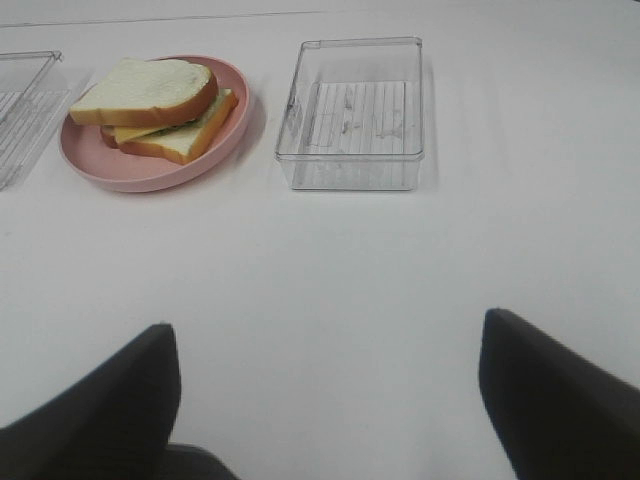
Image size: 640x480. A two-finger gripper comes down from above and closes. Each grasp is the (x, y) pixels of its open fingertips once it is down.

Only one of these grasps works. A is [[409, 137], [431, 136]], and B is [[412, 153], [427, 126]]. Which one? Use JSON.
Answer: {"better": "A", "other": "finger_hits_object"}

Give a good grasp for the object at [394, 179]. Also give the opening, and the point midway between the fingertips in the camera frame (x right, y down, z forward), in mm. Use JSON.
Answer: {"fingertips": [[264, 148], [307, 145]], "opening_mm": 42, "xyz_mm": [-33, -72, 480]}

